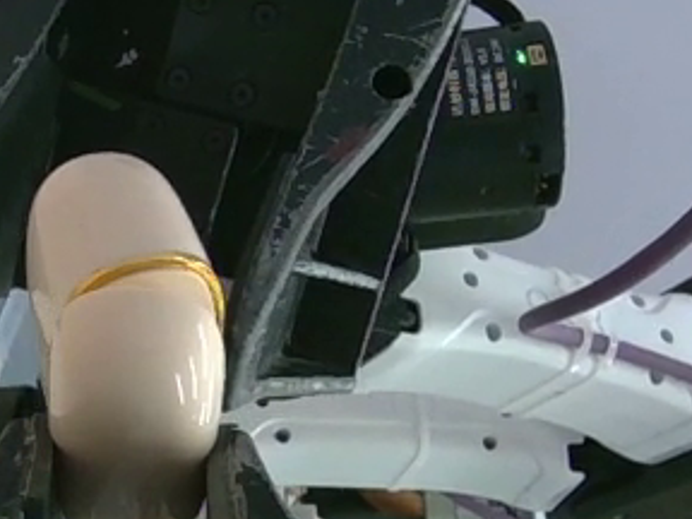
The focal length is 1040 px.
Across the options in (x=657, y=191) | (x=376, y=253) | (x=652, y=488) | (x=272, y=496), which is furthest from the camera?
(x=657, y=191)

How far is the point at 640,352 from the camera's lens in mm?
454

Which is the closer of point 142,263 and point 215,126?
point 142,263

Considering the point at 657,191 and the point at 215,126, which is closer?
the point at 215,126

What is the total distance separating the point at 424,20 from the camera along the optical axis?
21.5cm

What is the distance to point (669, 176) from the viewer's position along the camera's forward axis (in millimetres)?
799

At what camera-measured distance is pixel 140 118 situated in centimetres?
23.3

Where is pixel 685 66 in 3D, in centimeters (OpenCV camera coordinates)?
(21.7, -12.6, 75.3)

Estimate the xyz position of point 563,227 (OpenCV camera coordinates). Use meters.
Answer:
(0.155, -0.023, 0.824)

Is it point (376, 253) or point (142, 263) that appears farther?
point (376, 253)

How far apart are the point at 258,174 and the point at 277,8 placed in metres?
0.036

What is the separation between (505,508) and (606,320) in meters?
0.142

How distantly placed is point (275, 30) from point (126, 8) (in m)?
0.035

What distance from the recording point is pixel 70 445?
4.79 inches

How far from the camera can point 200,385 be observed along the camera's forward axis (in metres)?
0.124

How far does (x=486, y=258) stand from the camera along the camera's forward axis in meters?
0.426

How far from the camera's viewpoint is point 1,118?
0.610 feet

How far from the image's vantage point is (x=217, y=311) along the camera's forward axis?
0.135m

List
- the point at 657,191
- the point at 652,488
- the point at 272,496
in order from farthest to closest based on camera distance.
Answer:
the point at 657,191, the point at 652,488, the point at 272,496

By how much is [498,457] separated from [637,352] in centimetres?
9.3

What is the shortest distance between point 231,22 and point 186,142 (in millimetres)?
28

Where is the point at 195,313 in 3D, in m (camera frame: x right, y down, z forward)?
(-0.019, 0.007, 0.126)
